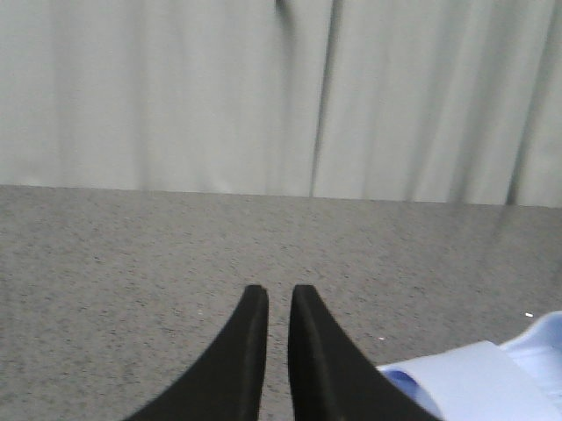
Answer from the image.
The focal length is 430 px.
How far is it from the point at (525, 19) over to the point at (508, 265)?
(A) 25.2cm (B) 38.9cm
B
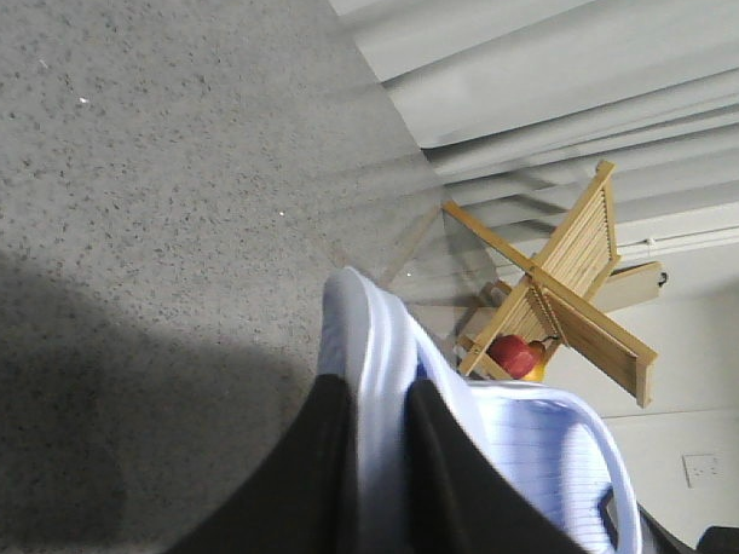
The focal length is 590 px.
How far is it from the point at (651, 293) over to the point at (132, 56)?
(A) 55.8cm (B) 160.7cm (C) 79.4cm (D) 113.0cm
B
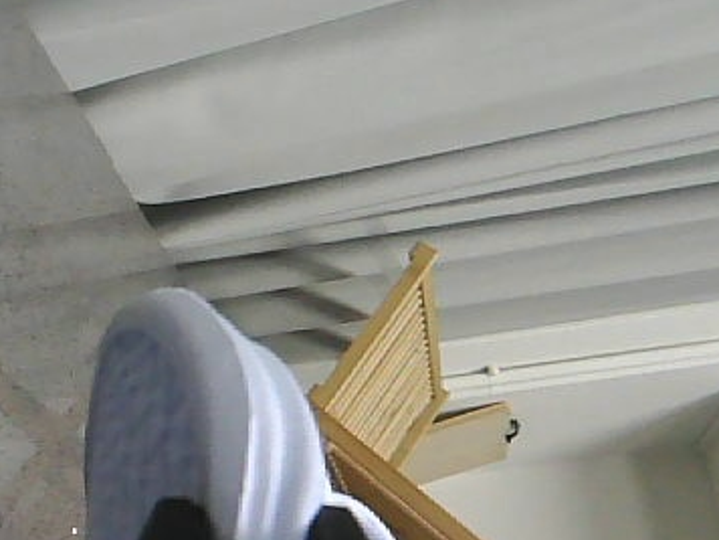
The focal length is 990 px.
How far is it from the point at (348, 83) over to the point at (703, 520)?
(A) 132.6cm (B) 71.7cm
A
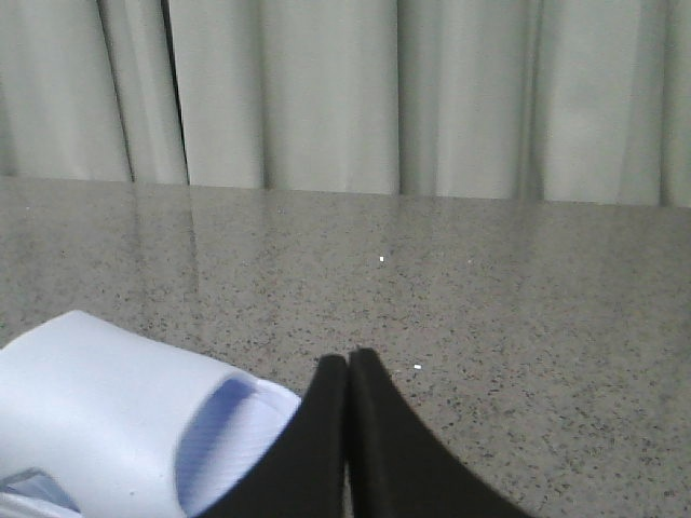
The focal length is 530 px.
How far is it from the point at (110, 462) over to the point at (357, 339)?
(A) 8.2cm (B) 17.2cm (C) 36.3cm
B
